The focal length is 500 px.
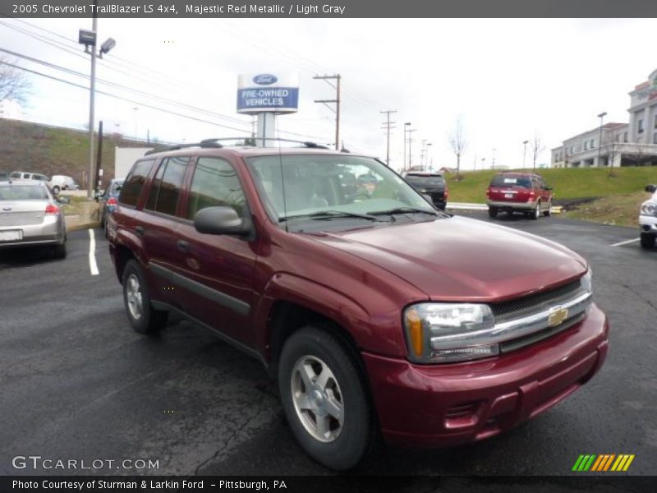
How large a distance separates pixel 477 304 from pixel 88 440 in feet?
8.03

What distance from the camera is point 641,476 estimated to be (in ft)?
8.61

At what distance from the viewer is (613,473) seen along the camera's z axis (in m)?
2.66

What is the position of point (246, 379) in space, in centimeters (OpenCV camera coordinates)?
(-64, 105, 391)

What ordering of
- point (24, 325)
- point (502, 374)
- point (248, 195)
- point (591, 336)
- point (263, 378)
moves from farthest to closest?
point (24, 325) > point (263, 378) > point (248, 195) > point (591, 336) > point (502, 374)

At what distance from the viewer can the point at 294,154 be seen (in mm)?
3799

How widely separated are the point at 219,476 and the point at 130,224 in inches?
117

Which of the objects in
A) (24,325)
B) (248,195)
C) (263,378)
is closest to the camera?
(248,195)

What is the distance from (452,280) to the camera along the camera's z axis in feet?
7.88

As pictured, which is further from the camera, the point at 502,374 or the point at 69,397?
the point at 69,397

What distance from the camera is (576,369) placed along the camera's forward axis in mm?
2650

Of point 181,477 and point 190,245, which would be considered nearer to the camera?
point 181,477

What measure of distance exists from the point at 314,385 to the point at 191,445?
886mm

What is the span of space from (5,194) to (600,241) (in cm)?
1367

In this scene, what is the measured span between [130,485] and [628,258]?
33.1 feet

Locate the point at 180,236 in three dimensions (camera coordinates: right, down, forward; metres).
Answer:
(-1.17, -0.08, 3.93)

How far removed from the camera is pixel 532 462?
2750 millimetres

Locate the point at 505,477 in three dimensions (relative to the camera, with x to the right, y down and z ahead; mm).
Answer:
(936, 1223, 2623)

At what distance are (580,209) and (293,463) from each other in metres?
25.9

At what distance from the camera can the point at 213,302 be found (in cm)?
355

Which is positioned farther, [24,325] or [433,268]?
[24,325]

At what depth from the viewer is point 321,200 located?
3557 millimetres

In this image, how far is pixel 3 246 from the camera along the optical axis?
929cm
